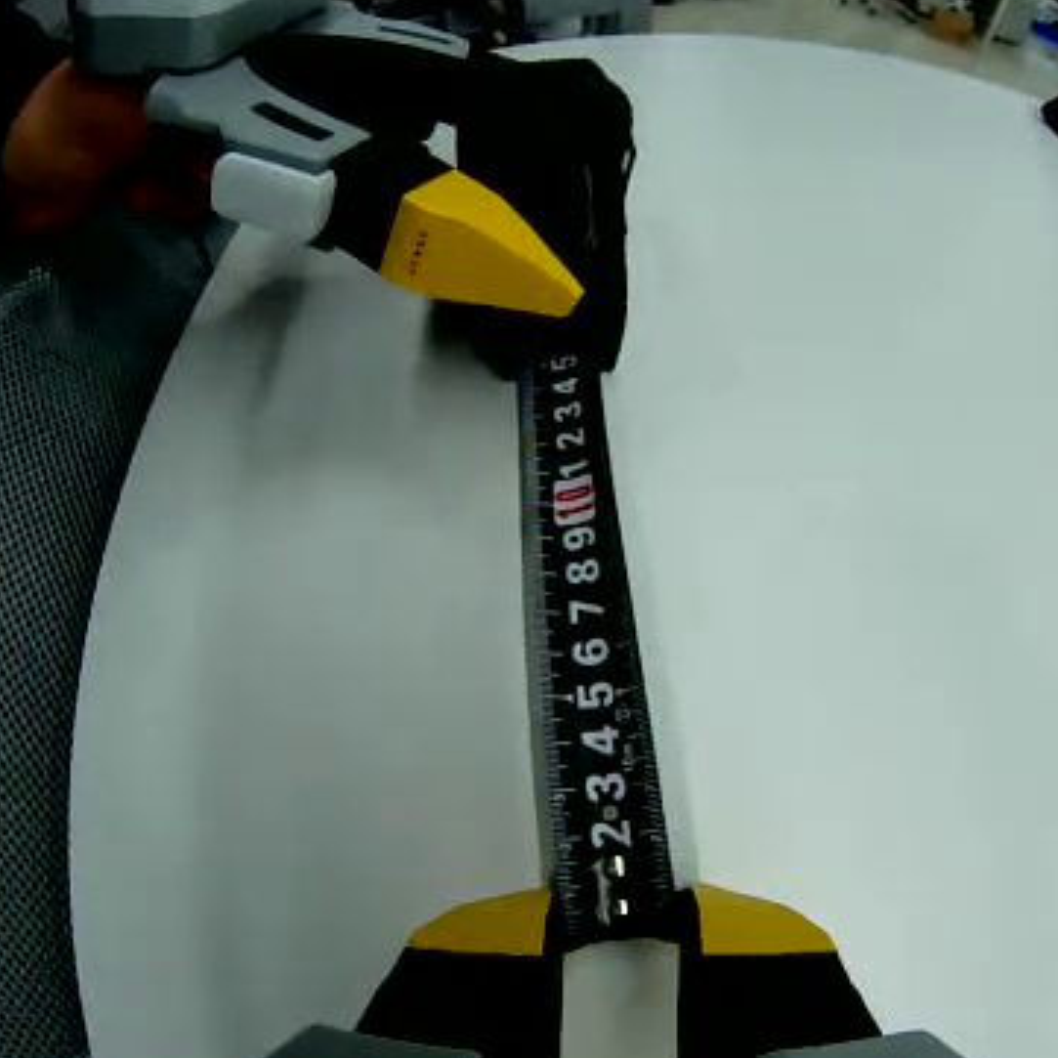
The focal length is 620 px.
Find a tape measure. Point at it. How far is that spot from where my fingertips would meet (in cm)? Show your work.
Where the fingertips would meet: at (640, 863), depth ≈ 12.5 cm
Tape measure: at (611, 874), depth ≈ 10.5 cm
Forward = object depth − fingertip depth = 10.5 − 12.5 = -2.0 cm
Right of the fingertips ≈ -0.6 cm
Down from the fingertips ≈ -0.8 cm
Total distance = √(forward² + right² + down²) = √((-2.0)² + (-0.6)² + (-0.8)²) = 2.2 cm
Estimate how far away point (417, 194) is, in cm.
12.2
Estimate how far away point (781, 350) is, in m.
0.178
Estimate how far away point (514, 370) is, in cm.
17.7
